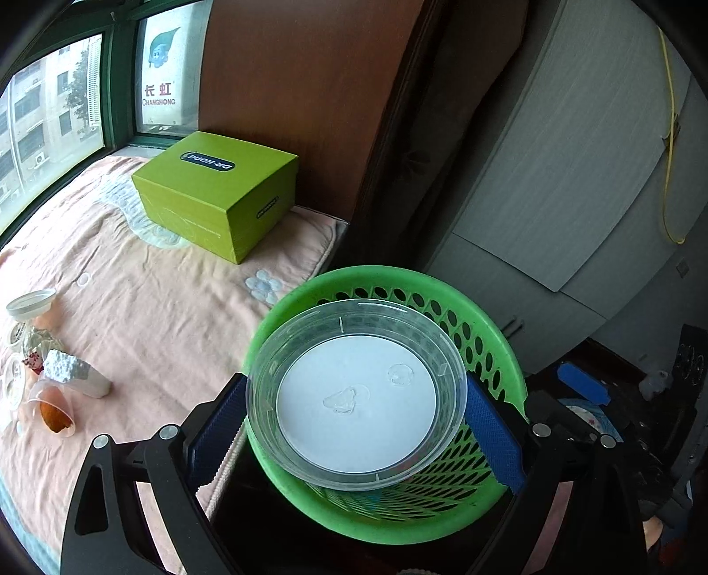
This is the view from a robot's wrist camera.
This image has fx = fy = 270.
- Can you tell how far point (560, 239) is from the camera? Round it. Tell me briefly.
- Point (560, 239) has a depth from the camera of 50 centimeters.
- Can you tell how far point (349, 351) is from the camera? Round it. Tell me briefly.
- Point (349, 351) has a depth from the camera of 12 centimeters.
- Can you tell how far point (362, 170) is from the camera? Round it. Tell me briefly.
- Point (362, 170) has a depth from the camera of 34 centimeters.
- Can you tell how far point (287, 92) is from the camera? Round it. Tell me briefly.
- Point (287, 92) has a depth from the camera of 27 centimeters.
